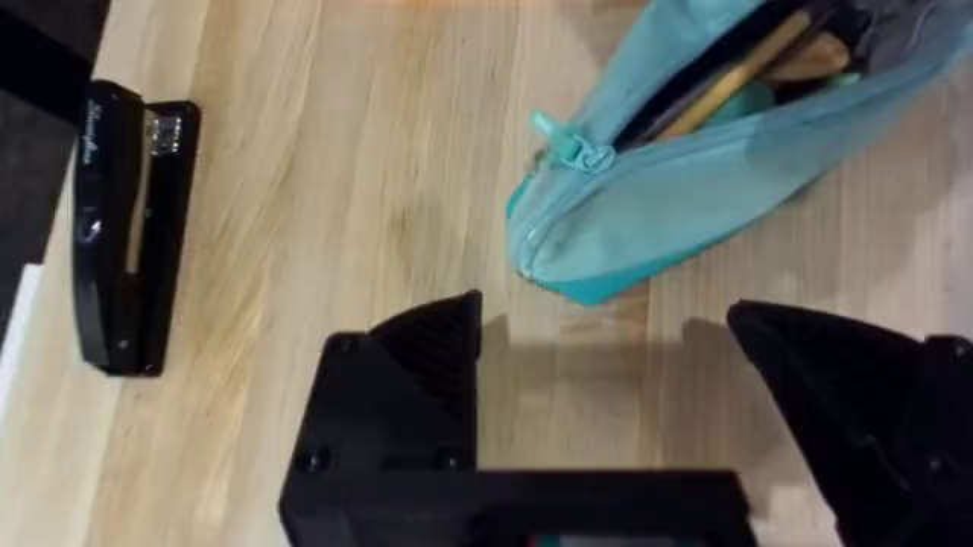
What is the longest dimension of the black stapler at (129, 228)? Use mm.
It measures roughly 166 millimeters.
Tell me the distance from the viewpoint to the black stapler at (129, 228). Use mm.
Maybe 338 millimeters.
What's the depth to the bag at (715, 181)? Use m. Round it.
It's roughly 0.24 meters from the lens.
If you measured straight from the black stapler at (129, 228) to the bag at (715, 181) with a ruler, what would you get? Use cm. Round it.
My estimate is 33 centimeters.
